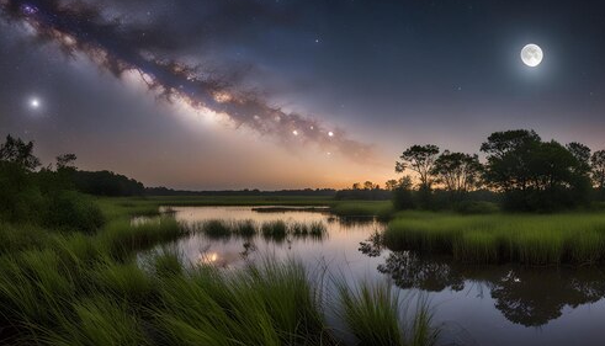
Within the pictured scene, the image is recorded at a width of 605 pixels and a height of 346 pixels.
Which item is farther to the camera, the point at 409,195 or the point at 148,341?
the point at 409,195

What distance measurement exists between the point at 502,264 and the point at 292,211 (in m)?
43.6

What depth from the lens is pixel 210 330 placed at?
3704 millimetres

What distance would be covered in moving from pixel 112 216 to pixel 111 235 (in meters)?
12.0

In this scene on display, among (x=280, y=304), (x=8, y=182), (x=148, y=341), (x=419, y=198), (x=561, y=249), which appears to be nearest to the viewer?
(x=148, y=341)

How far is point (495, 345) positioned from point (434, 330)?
1.22 meters

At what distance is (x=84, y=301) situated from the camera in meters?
4.74

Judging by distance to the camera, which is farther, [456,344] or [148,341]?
[456,344]

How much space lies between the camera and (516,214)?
26134 mm

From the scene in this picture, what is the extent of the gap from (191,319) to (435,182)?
41715 millimetres

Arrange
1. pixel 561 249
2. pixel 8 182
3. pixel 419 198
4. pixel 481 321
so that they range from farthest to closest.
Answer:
pixel 419 198 → pixel 8 182 → pixel 561 249 → pixel 481 321

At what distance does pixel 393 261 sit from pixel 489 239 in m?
3.64

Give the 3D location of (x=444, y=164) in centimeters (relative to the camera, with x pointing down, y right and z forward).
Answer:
(-103, 1780, 4265)

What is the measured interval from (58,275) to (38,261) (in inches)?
31.8

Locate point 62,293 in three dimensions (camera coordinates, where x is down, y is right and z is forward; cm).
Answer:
(207, -411, 586)

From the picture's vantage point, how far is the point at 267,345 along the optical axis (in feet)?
11.3

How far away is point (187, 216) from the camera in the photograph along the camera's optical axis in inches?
1566

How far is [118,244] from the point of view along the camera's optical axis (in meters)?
14.8

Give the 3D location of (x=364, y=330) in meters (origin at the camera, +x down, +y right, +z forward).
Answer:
(2.09, 0.82, 4.50)

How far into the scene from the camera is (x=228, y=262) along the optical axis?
1258 cm

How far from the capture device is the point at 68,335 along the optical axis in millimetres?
3977

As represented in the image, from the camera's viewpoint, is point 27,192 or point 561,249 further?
point 27,192

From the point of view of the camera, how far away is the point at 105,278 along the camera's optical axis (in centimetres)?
639
